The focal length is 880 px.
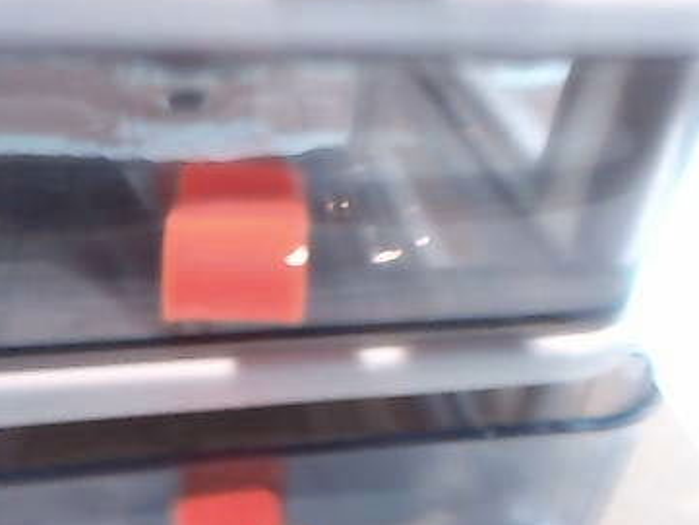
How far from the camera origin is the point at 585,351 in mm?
141

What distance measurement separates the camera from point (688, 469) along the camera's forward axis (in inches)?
7.73

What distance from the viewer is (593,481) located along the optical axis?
0.185 m

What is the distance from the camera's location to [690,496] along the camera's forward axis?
0.189m
